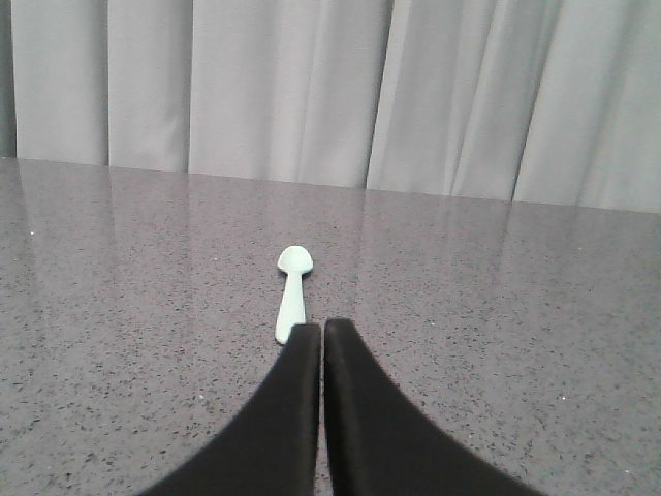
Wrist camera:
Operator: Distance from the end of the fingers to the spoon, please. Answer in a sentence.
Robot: Measured from the fingertips, the spoon is 13.7 inches away.
